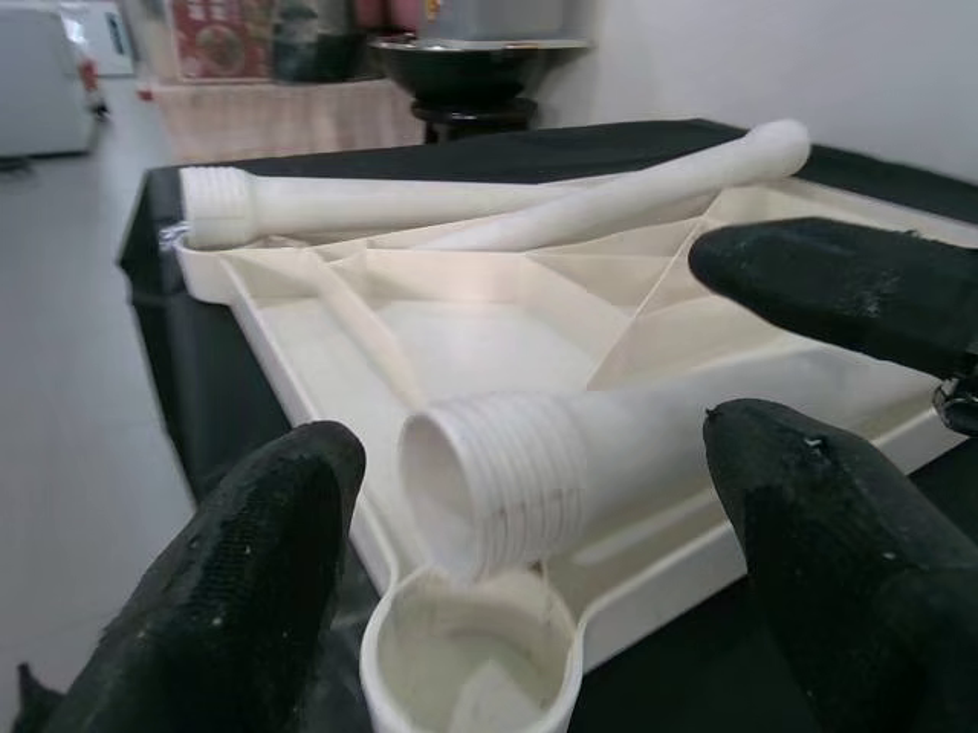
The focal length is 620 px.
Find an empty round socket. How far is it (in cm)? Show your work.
Pixel: (466, 671)
Endpoints: (362, 651), (581, 651)
Apparent size = 581 - 362 = 219 px
True size: about 5.5 cm
Depth = focal length * true size / apparent size = 620 * 5.5 / 219 = 15.6 cm
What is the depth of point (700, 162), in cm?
50.0
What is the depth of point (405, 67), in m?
1.081
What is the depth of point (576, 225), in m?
0.442
